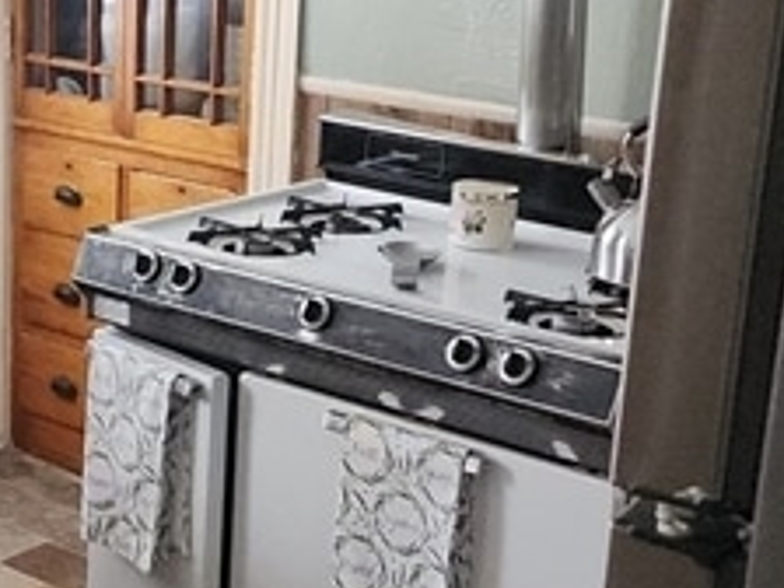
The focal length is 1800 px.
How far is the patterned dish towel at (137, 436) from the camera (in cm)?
272.3
